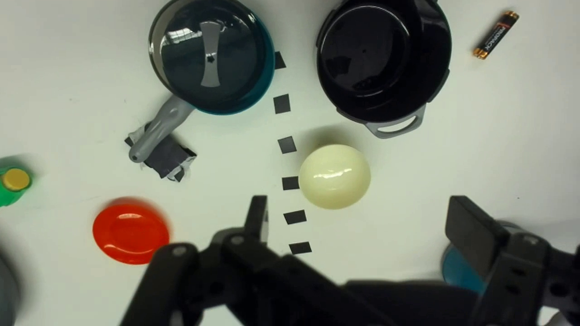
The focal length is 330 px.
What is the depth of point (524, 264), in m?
0.095
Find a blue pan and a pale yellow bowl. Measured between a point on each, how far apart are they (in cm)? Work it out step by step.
Blue pan: at (262, 85), depth: about 34.9 cm
Pale yellow bowl: at (334, 176), depth: about 39.2 cm
Offset in the image plane: about 12.7 cm
Depth offset = 39.2 - 34.9 = 4.3 cm
Distance = sqrt(offset in the image plane^2 + depth offset^2) = sqrt(12.7^2 + 4.3^2) = 13.4 cm
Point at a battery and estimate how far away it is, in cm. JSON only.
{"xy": [496, 35], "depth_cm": 33.5}
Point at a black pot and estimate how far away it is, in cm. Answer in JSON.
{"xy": [380, 50], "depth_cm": 34.9}
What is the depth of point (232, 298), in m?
0.117
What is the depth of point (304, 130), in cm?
38.9
